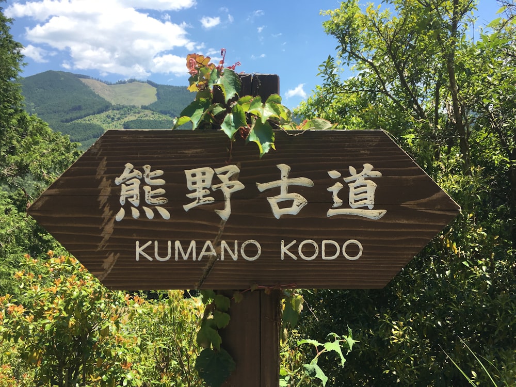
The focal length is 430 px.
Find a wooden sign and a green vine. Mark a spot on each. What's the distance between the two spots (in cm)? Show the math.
Wooden sign: pixel (245, 211), depth ≈ 67.9 cm
Green vine: pixel (235, 106), depth ≈ 66.7 cm
Offset across the image ≈ 16.6 cm
Depth offset = 67.9 - 66.7 = 1.2 cm
Distance = sqrt(offset across the image^2 + depth offset^2) = sqrt(16.6^2 + 1.2^2) = 16.6 cm
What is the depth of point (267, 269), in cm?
68.8
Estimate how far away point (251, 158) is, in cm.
68.1
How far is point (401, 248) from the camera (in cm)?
68.8
